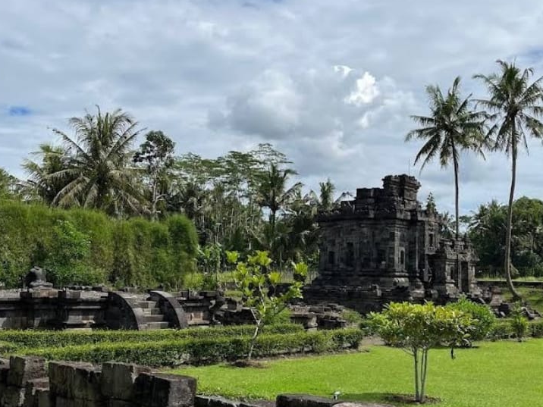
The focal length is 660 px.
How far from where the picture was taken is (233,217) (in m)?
58.0

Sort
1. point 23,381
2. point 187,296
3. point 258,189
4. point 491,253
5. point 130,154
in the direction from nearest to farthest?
point 23,381, point 187,296, point 130,154, point 258,189, point 491,253

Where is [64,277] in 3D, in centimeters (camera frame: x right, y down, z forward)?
(-755, 271, 2414)

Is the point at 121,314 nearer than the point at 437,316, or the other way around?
the point at 437,316

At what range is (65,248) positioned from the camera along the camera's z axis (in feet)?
80.6

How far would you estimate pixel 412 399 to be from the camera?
10.4m

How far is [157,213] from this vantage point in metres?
43.5

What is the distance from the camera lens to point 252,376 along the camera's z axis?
12948 millimetres

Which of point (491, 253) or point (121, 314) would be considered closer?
point (121, 314)

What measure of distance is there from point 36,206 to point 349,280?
1686 centimetres

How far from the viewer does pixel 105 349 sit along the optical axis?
40.8 feet

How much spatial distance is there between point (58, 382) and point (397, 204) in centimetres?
2834

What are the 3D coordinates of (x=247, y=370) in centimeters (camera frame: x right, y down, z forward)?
(-50, 352, 1380)

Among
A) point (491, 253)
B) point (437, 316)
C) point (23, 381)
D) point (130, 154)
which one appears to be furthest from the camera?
point (491, 253)

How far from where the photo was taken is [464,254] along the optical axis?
36849 millimetres

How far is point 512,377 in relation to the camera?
508 inches

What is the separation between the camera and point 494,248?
68.4 m

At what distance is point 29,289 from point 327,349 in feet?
26.4

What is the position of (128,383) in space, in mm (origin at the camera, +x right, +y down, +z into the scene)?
(-1520, 1914, 7038)

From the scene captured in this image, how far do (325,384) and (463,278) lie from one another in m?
27.0

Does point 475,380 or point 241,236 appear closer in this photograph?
point 475,380

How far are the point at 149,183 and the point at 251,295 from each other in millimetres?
34290

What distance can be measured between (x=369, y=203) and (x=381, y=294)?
613cm
